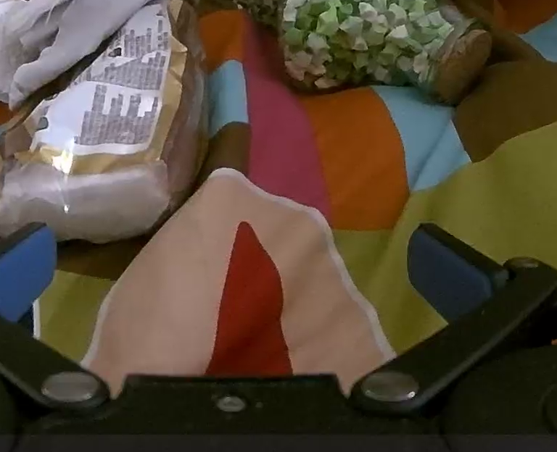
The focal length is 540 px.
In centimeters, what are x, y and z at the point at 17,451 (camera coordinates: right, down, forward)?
(-2.6, 2.5, 4.8)

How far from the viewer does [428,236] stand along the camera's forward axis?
4.72 inches

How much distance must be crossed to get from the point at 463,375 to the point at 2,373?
5.8 cm

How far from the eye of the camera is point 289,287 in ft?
0.608

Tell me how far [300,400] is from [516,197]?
0.551ft

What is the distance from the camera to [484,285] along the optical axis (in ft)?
0.314

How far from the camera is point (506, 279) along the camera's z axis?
3.63 inches

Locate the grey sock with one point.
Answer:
[99, 5]

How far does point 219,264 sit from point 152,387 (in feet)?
0.404

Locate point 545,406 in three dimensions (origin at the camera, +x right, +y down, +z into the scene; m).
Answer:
(0.031, 0.022, 0.056)

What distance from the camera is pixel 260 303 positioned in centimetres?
18.3

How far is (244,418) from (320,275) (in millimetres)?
131

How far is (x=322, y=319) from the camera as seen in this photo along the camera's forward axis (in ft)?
0.590

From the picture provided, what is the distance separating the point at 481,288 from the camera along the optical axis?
97 millimetres

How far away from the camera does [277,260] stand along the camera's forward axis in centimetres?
18.8
